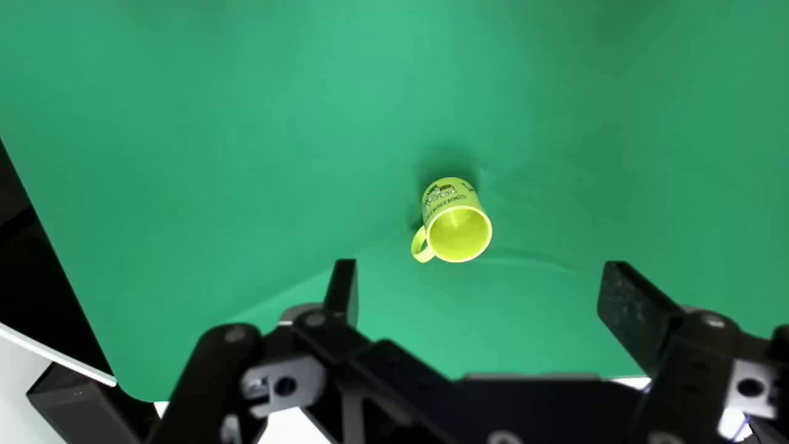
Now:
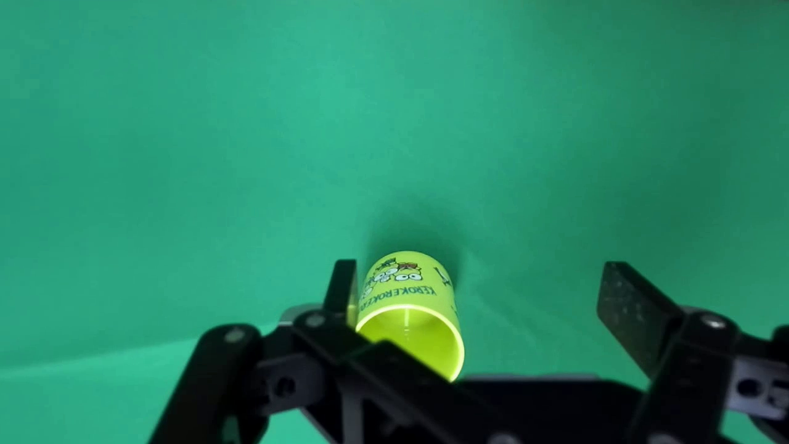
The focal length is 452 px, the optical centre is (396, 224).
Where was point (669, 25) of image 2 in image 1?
out of view
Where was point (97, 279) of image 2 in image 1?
[263, 251]
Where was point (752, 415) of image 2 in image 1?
on the gripper
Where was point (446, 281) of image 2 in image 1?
[470, 189]
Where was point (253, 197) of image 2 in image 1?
[342, 174]
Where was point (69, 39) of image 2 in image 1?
[213, 117]
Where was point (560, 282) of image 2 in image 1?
[540, 169]
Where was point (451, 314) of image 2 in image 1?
[478, 205]
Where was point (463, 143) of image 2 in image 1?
[457, 105]
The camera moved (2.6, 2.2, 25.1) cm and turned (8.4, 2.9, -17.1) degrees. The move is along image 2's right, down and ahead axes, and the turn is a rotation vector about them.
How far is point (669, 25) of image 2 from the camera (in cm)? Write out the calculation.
Same point in image 1: out of view, so can't triangulate
Estimated depth ≈ 33.7 cm
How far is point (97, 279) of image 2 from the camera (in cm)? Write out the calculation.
Same point in image 1: (263, 251)
Lens distortion: small
Corrected for the turn = (263, 251) rotated by (-8.4, -2.9, 17.1) degrees = (224, 273)
Parallax in x = 224 − 97 = 127 px
Pixels from centre = 224 − 396 = -172 px
Depth = (focal length × move right − pixels from centre × move ahead) ÷ parallax = (452 × 2.6 − (-172) × 25.1) ÷ 127 = (1175.2 − (-4317.2)) ÷ 127 = 5492.4 ÷ 127 = 43.2 cm
